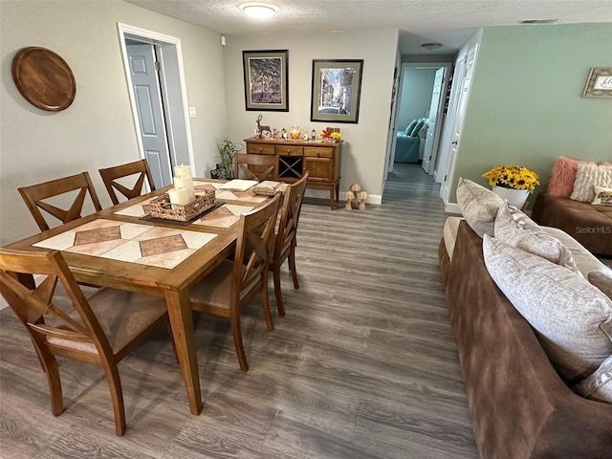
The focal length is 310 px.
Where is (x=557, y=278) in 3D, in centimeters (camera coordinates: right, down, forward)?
(82, 16, 101)

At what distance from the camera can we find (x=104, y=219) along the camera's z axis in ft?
5.75

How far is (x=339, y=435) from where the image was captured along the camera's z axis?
141cm

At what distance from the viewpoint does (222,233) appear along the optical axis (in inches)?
62.5

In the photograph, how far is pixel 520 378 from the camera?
3.21ft

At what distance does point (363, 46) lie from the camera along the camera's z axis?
3.92 metres

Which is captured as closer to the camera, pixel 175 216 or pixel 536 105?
pixel 175 216

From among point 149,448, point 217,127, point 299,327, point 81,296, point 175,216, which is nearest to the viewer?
point 81,296

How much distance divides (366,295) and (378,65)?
121 inches

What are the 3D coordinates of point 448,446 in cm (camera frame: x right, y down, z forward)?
(63, 96, 137)

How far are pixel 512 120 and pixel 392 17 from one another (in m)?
1.88

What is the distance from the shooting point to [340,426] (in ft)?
4.75

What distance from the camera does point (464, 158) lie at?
158 inches

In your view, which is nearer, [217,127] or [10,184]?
[10,184]

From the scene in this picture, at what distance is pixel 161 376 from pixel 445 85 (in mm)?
6243

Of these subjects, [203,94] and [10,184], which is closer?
[10,184]

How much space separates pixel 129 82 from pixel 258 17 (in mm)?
1466

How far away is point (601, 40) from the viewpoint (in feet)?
10.7

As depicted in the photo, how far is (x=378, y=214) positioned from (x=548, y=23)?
2.68 metres

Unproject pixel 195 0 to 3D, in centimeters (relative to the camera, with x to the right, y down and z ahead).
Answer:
(-100, -207, 280)

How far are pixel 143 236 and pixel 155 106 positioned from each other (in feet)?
9.75

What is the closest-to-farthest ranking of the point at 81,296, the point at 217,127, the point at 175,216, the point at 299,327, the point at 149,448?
the point at 81,296 → the point at 149,448 → the point at 175,216 → the point at 299,327 → the point at 217,127

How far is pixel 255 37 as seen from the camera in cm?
424
